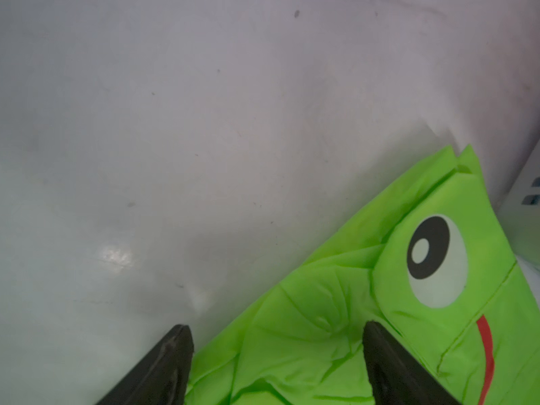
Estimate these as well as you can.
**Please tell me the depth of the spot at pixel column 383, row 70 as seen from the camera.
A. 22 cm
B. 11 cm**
B. 11 cm

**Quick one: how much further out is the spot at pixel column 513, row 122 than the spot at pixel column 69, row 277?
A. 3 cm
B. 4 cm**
B. 4 cm

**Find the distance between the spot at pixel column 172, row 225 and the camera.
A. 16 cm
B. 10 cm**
B. 10 cm

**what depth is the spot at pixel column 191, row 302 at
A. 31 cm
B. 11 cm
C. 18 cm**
B. 11 cm

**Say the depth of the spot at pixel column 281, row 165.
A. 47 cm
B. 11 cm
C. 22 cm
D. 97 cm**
B. 11 cm

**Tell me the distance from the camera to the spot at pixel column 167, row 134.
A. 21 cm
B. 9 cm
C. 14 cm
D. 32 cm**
B. 9 cm

